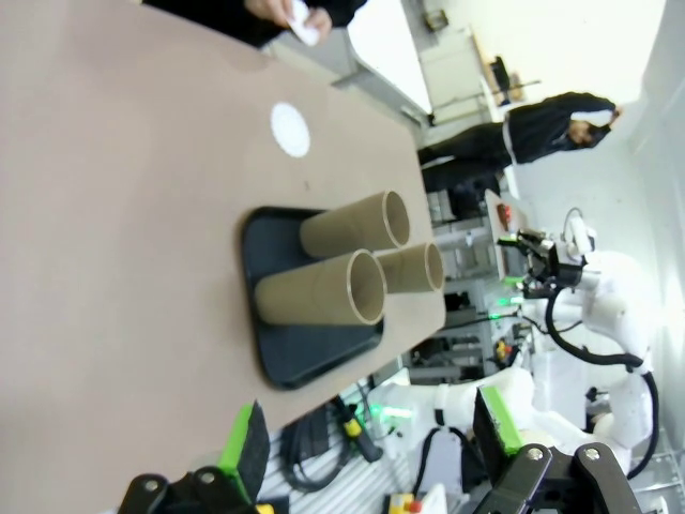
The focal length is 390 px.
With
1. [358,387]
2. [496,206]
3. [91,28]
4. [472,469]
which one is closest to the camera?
[91,28]

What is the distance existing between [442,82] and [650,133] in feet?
8.092

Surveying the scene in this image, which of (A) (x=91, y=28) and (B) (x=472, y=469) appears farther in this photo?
(B) (x=472, y=469)

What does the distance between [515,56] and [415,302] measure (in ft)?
14.675

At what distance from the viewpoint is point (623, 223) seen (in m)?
3.814

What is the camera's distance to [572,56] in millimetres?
3582

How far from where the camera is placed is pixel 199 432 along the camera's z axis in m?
0.399

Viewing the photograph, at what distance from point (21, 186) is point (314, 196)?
469 millimetres

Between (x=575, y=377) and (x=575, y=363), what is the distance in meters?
0.091

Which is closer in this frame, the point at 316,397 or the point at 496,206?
the point at 316,397

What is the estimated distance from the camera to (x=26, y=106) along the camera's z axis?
0.270 metres

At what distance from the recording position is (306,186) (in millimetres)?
649

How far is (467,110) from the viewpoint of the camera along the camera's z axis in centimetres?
375.4

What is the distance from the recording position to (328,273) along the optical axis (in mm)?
436

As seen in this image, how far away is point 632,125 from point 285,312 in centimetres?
475.1

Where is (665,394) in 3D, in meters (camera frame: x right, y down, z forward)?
(4.087, 1.690, 3.536)

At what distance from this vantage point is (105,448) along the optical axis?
300 millimetres

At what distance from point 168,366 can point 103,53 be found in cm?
37.2

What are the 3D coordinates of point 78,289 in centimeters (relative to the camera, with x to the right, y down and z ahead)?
(-25.5, 2.6, 31.3)

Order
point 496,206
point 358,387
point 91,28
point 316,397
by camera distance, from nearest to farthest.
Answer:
point 91,28 < point 316,397 < point 358,387 < point 496,206

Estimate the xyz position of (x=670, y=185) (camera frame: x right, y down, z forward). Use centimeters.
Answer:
(335.6, -78.5, 294.7)

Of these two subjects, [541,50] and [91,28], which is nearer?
[91,28]

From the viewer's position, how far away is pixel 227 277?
47.9 centimetres
